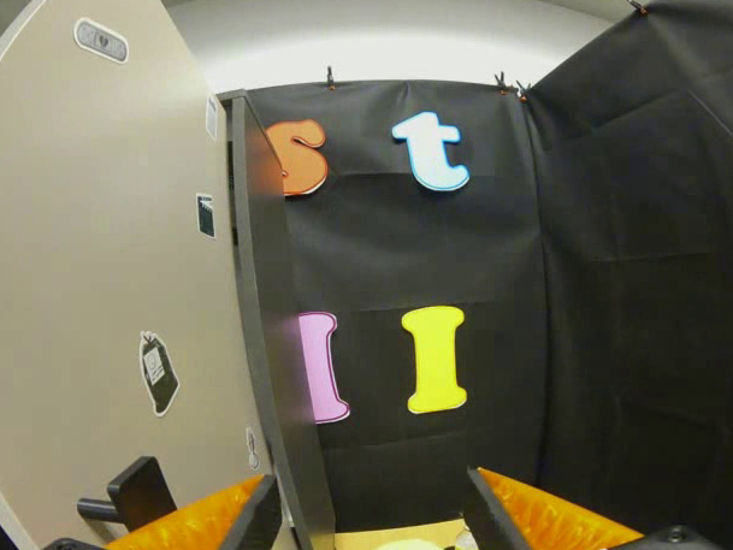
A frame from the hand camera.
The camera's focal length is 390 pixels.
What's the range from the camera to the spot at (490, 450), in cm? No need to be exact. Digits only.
98

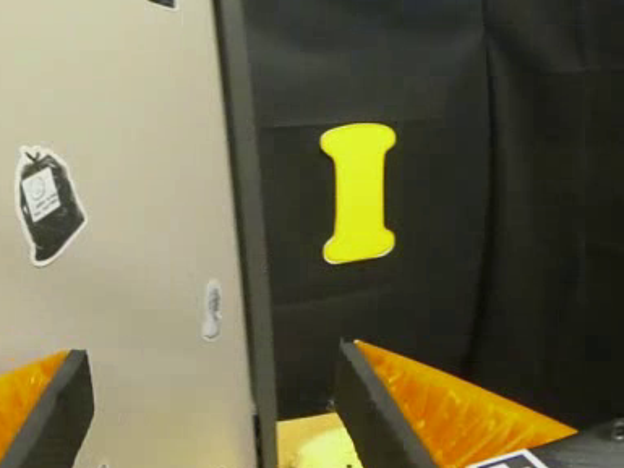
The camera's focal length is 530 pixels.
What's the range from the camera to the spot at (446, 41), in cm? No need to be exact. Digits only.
108

